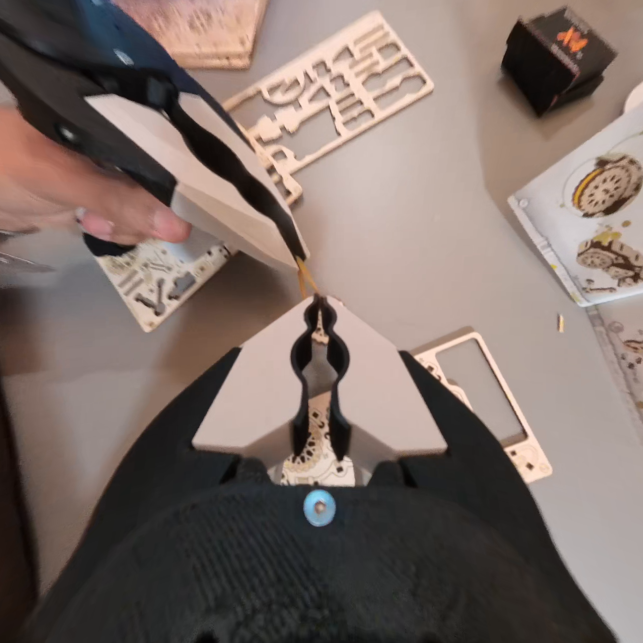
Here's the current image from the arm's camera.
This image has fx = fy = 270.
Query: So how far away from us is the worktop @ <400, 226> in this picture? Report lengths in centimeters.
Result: 19.7 centimeters
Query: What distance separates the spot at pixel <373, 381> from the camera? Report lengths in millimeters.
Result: 82 millimeters
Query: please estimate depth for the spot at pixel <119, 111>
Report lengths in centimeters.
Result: 10.6 centimeters
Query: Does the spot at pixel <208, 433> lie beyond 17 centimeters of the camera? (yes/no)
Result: no
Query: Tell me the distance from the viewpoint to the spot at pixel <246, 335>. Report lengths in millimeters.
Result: 201 millimeters
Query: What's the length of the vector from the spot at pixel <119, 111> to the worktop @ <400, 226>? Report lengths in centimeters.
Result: 16.5 centimeters
